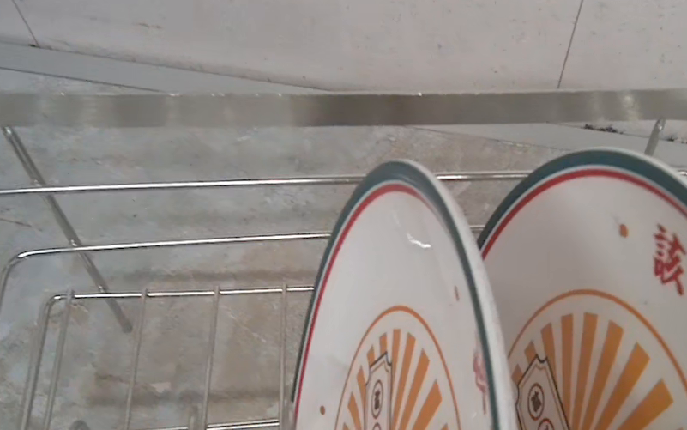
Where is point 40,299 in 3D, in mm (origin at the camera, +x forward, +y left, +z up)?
(315, 142, -43)

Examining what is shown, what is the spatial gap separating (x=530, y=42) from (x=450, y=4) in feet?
0.168

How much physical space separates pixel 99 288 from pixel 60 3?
18.7cm

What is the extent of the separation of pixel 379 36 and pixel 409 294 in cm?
25.7

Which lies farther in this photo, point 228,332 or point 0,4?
point 0,4

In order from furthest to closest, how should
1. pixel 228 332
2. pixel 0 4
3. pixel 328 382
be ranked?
1. pixel 0 4
2. pixel 228 332
3. pixel 328 382

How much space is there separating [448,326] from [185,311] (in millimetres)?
203

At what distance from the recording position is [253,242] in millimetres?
324

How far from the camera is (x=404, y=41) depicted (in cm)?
37.7

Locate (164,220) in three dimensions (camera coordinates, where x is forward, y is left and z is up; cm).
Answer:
(33.7, 9.0, -0.7)

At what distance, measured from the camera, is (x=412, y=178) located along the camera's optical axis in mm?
138

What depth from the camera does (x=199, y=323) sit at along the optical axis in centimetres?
30.0

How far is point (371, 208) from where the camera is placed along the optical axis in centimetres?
17.1

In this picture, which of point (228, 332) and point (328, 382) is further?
point (228, 332)

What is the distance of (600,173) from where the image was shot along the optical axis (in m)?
0.143

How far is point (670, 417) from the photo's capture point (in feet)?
0.374

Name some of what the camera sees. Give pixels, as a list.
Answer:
- dish rack (296,105)

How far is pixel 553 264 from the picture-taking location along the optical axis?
6.51 inches
